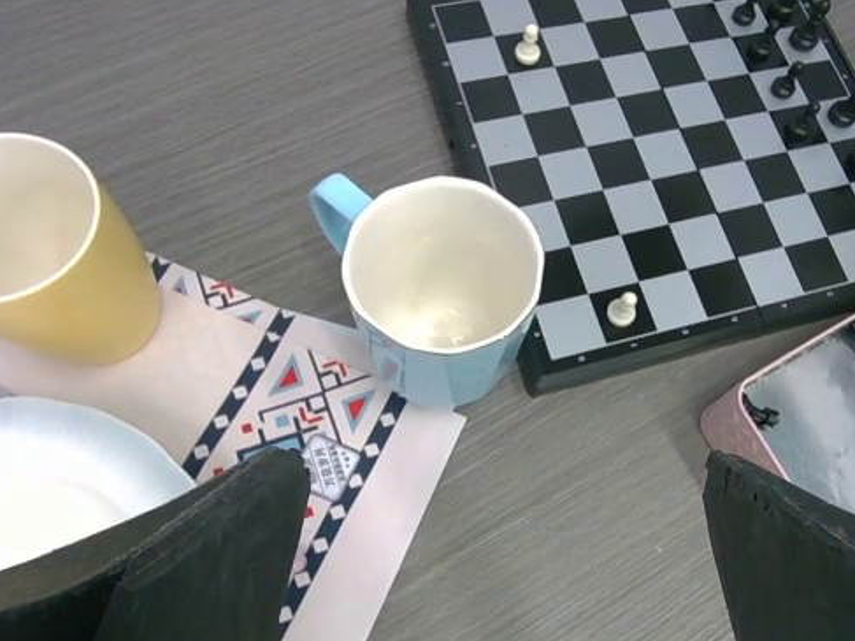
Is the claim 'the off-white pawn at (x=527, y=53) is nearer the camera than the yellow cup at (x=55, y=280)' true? no
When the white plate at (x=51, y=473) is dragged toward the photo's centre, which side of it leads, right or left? right
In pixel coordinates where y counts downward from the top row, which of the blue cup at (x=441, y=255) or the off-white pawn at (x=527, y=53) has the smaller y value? the off-white pawn
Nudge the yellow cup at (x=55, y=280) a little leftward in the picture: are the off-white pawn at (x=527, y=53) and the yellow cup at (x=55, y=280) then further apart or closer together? further apart
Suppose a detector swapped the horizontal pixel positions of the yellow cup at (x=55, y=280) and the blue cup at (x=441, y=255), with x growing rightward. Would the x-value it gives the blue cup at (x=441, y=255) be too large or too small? too small
